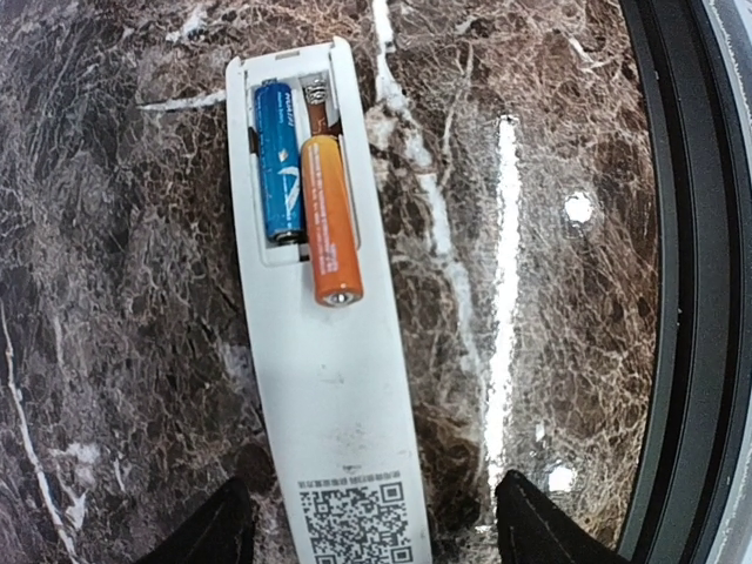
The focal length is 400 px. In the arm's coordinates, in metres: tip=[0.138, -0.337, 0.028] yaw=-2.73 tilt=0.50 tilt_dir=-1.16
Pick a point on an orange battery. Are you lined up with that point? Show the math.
Orange battery: at (337, 281)
Spot straight below the gripper: (375, 497)
Offset right in the image ≈ -0.007 m
Offset up in the image ≈ 0.054 m
Image right, in the arm's axes = (cos(yaw), sin(yaw)) = (cos(-2.73), sin(-2.73)) = (-0.916, -0.400)
Image up, in the arm's axes = (-sin(yaw), cos(yaw)) = (0.400, -0.916)
Move = offset right * image right + offset up * image up = -0.007 * (-0.916, -0.400) + 0.054 * (0.400, -0.916) = (0.028, -0.047) m
Goal = tip + move = (0.138, -0.337) + (0.028, -0.047) = (0.166, -0.384) m
Length of the move = sqrt(0.028^2 + (-0.047)^2) = 0.055 m
Lined up (within 0.02 m)? 0.055 >= 0.02, so no
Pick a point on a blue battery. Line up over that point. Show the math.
Blue battery: at (275, 118)
Spot straight below the gripper: (375, 497)
Offset right in the image ≈ -0.023 m
Offset up in the image ≈ 0.096 m
Image right, in the arm's axes = (cos(yaw), sin(yaw)) = (cos(-2.73), sin(-2.73)) = (-0.916, -0.400)
Image up, in the arm's axes = (-sin(yaw), cos(yaw)) = (0.400, -0.916)
Move = offset right * image right + offset up * image up = -0.023 * (-0.916, -0.400) + 0.096 * (0.400, -0.916) = (0.059, -0.079) m
Goal = tip + move = (0.138, -0.337) + (0.059, -0.079) = (0.197, -0.416) m
Length of the move = sqrt(0.059^2 + (-0.079)^2) = 0.099 m
Lined up before the move (within 0.02 m)? 0.099 >= 0.02, so no
